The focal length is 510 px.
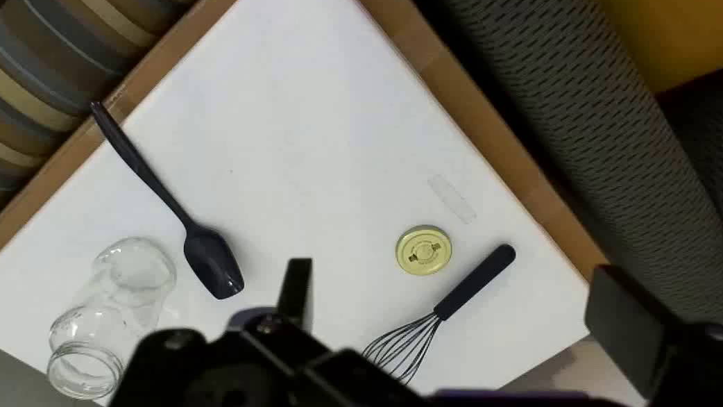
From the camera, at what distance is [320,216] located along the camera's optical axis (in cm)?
58.4

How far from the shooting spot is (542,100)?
0.601 meters

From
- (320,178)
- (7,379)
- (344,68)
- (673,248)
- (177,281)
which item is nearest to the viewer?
(344,68)

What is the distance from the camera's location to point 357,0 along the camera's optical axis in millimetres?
488

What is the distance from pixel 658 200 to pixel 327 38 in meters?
0.487

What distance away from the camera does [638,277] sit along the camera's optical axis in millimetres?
760

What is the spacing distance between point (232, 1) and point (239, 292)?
30.9 centimetres

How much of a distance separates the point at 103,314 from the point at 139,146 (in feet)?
0.575

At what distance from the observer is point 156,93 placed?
0.506 meters

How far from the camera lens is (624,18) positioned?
610 mm

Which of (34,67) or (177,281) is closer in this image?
(34,67)

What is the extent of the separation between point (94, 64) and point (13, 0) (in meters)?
0.095

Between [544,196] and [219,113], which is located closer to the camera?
[219,113]

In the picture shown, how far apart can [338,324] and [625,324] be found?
55.1 cm

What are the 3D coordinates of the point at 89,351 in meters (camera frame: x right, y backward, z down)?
(-0.236, -0.438, 0.129)

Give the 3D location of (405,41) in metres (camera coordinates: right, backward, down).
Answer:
(0.045, -0.530, -0.166)

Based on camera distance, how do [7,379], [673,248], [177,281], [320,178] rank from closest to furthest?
[320,178] < [177,281] < [673,248] < [7,379]

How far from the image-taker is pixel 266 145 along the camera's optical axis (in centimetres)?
53.9

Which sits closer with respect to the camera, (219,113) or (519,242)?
(219,113)

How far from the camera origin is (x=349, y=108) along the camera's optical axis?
0.528 metres

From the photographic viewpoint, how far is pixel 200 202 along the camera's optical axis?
56.5 centimetres

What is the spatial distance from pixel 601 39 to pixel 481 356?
17.02 inches

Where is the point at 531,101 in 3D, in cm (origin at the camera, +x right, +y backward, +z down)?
(20.0, -60.5, -12.0)
